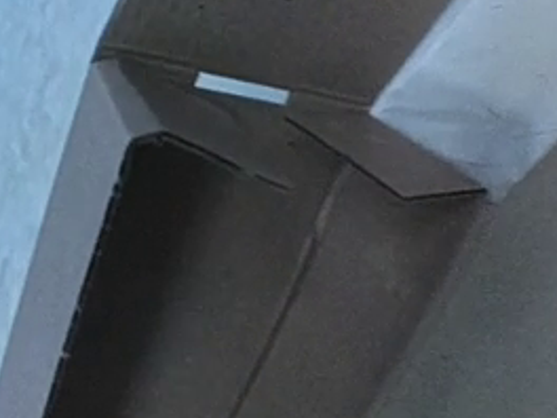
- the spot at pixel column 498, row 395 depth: 19 cm
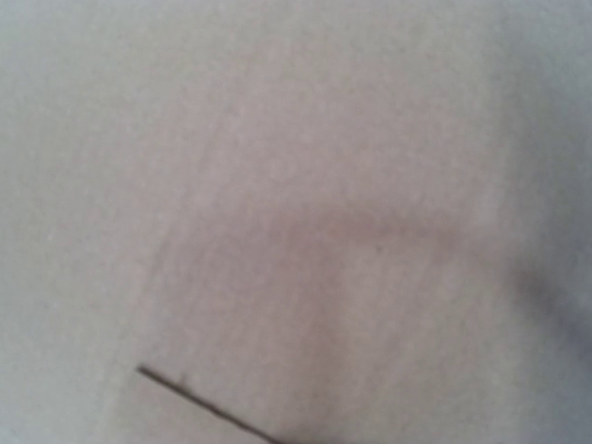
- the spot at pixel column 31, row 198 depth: 10 cm
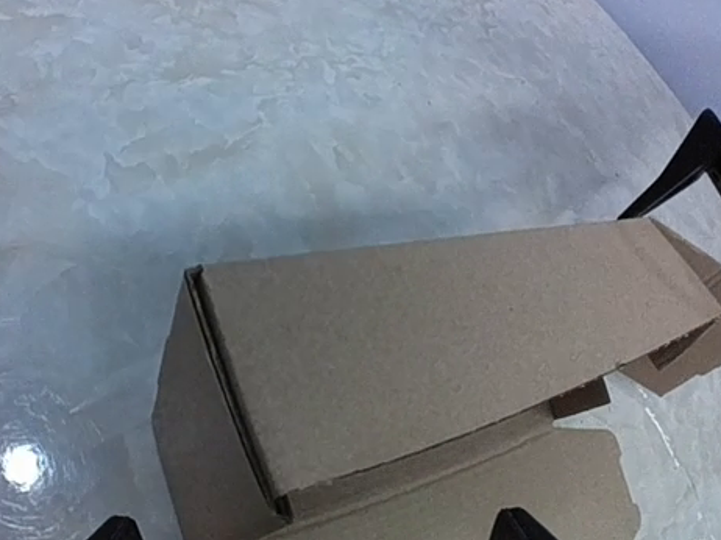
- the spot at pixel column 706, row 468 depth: 30 cm
